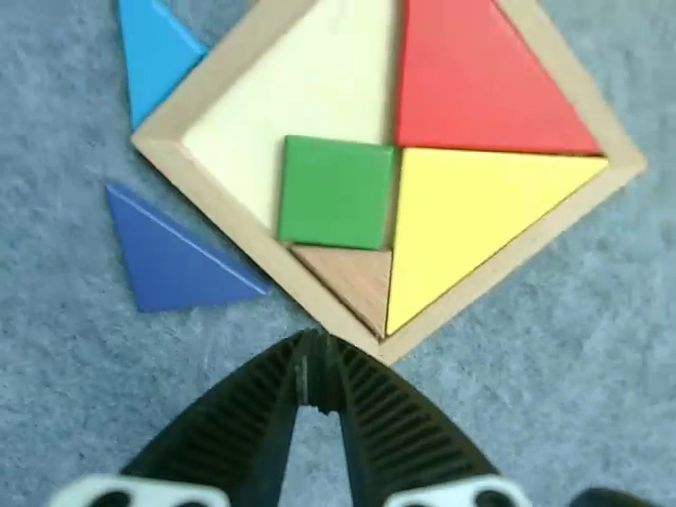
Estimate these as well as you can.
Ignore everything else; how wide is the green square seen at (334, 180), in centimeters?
I'd put it at 3.5 centimeters.

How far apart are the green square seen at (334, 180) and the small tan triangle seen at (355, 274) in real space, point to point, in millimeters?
Looks like 34 millimeters.

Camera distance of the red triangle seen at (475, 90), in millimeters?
It's 147 millimeters away.

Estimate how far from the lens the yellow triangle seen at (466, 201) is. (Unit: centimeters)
Looks like 15.8 centimeters.

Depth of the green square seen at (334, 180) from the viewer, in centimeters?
Somewhere near 15.4 centimeters.

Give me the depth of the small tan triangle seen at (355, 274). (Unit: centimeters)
I'd estimate 16.5 centimeters.

